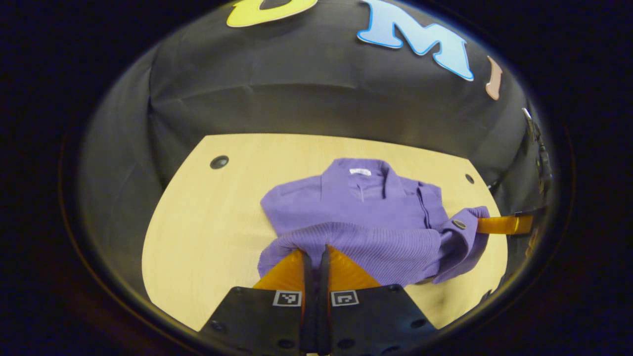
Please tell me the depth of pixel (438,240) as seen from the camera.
around 5.5 inches
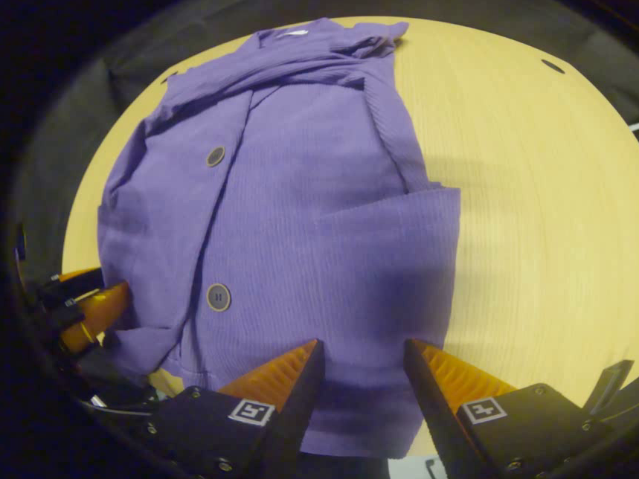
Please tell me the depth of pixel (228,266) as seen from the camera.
around 6.2 inches
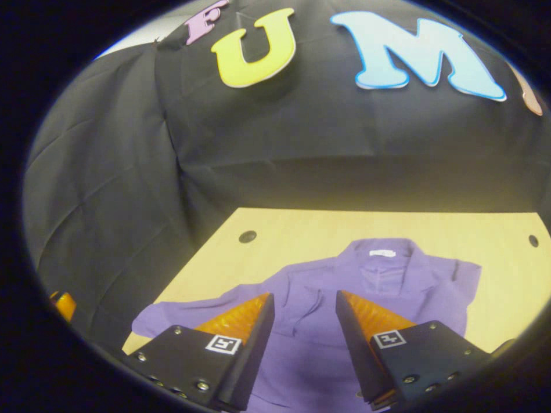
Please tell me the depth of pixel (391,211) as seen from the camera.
around 17.8 inches
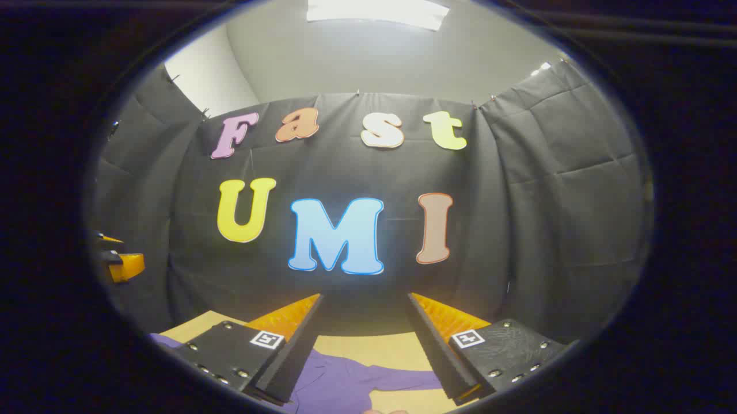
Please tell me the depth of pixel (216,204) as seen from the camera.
around 26.0 inches
